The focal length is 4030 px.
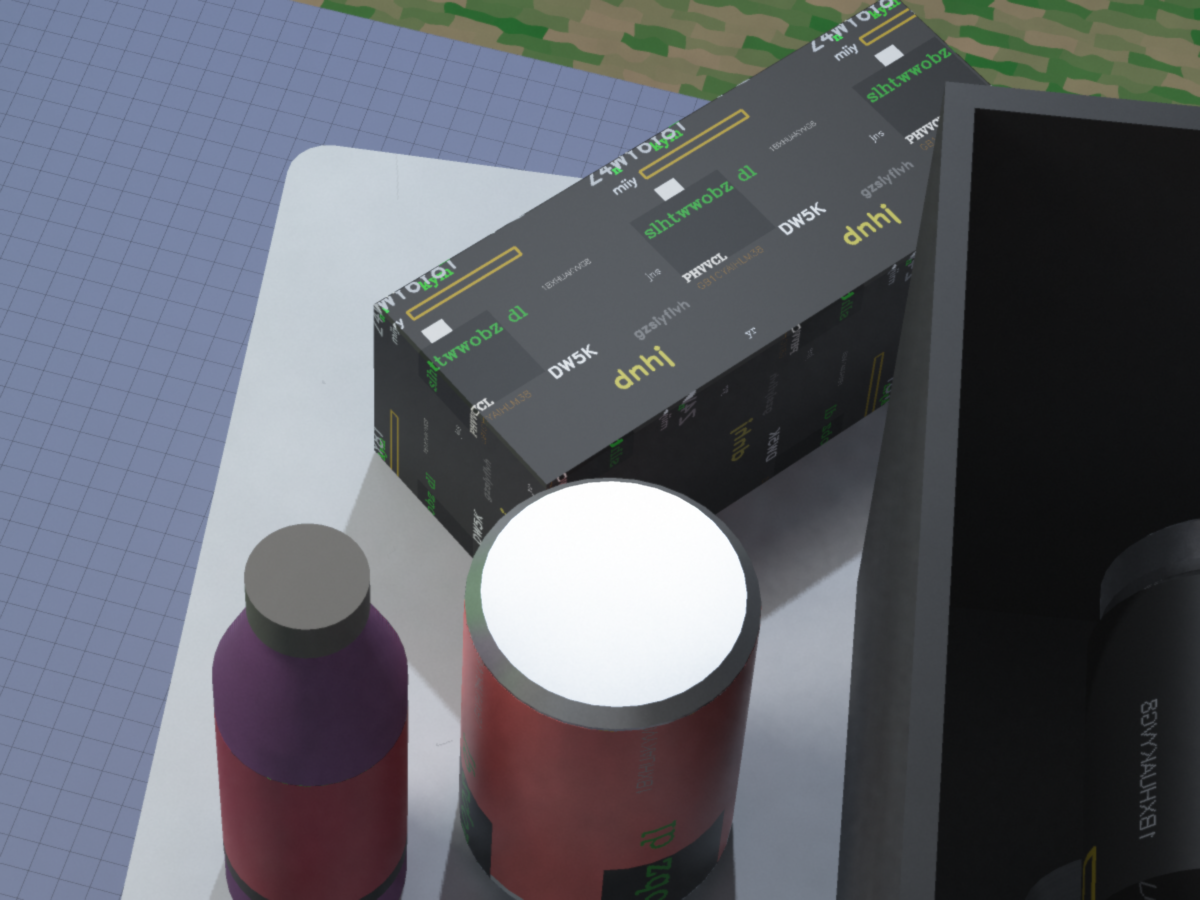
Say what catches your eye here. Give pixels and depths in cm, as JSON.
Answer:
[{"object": "can", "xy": [605, 692], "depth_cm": 98.3}, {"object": "bottle", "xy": [311, 727], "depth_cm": 97.6}]

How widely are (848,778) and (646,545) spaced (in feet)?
0.35

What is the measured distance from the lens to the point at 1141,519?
1084 mm

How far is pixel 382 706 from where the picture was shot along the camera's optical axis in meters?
0.98

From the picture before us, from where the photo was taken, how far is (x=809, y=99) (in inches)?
44.93

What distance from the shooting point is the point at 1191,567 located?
97.6 cm

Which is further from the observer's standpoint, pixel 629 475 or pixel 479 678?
pixel 629 475

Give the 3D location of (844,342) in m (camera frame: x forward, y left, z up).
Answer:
(1.122, -0.068, 0.030)

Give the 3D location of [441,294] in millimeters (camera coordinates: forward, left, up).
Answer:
(1097, 43, 42)

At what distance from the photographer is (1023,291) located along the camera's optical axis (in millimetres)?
1007

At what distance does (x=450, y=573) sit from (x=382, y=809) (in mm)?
126

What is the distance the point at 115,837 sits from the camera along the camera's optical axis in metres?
1.08

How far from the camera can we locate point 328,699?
0.97 meters

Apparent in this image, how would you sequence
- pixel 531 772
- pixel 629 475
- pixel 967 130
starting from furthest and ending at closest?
1. pixel 629 475
2. pixel 531 772
3. pixel 967 130

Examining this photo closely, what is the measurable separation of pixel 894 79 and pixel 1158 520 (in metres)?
0.15

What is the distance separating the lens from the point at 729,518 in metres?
1.15

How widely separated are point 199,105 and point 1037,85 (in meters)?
1.01

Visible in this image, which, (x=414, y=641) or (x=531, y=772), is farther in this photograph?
(x=414, y=641)
